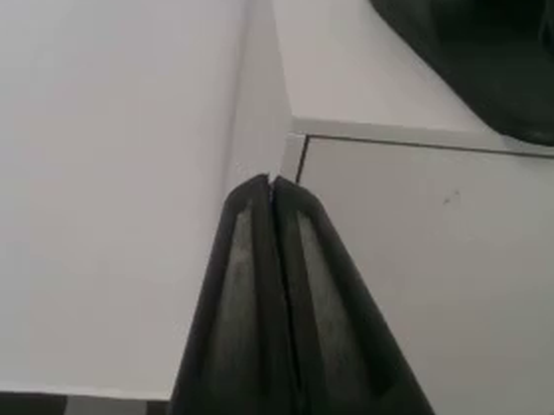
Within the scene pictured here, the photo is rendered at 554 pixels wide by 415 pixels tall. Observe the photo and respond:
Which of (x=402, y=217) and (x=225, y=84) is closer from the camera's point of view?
(x=402, y=217)

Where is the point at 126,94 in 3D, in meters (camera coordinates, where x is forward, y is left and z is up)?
(0.656, 0.158, 0.116)

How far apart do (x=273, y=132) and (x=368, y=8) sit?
0.432 ft

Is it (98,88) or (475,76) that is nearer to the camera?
(475,76)

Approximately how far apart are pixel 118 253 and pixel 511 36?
0.53 meters

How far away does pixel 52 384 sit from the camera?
3.159 feet

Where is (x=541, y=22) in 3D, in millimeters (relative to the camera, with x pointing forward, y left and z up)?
(436, -169, 119)

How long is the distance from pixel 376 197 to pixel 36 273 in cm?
57.3

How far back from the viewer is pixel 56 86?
2.116ft

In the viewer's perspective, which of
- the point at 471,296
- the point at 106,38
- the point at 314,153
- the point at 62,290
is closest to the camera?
the point at 314,153

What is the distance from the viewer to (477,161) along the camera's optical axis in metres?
0.37

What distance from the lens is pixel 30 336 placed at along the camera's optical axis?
2.908ft

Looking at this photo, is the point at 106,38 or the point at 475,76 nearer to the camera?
the point at 475,76

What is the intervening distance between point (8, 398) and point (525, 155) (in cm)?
87.8

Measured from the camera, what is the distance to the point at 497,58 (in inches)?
15.84

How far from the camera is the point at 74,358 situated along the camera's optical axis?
36.55 inches

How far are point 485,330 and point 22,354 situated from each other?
694 mm

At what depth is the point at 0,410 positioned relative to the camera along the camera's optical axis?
3.209 ft

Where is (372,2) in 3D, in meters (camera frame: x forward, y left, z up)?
(0.466, -0.065, 0.144)

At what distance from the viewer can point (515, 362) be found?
19.90 inches

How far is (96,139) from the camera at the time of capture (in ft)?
2.26

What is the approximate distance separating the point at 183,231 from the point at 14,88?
0.847ft

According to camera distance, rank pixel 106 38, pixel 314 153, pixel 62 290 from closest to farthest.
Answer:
pixel 314 153
pixel 106 38
pixel 62 290
